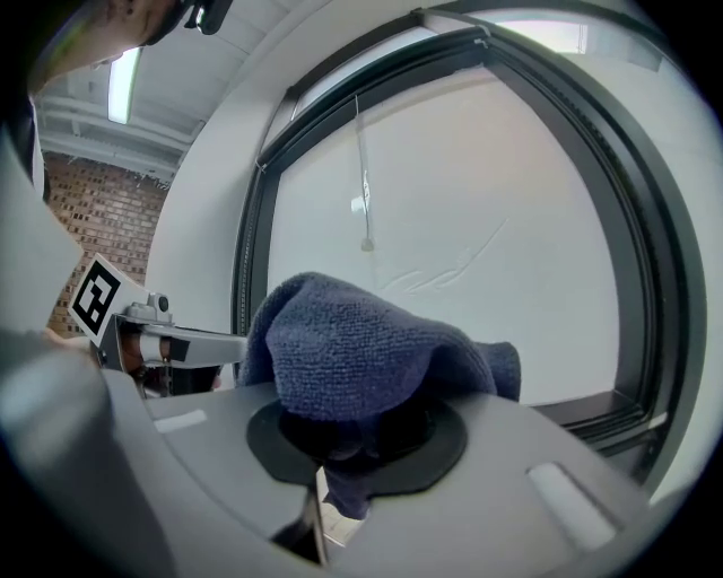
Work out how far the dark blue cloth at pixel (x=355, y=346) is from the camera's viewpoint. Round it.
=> 0.06 m
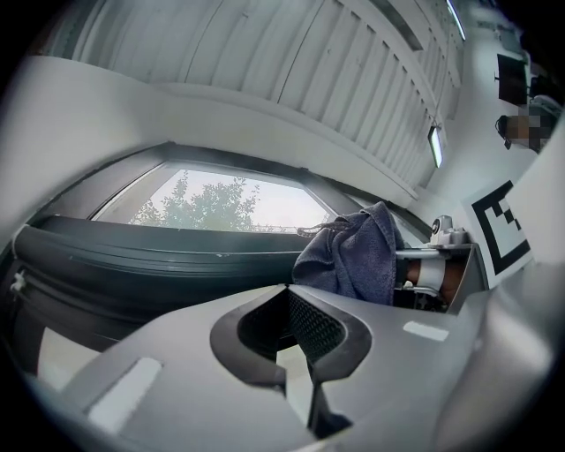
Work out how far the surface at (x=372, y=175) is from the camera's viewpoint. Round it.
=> 1.28 m
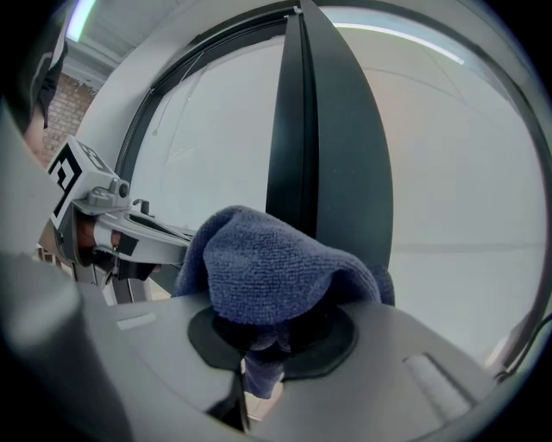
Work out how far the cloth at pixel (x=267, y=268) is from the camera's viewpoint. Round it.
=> 0.06 m
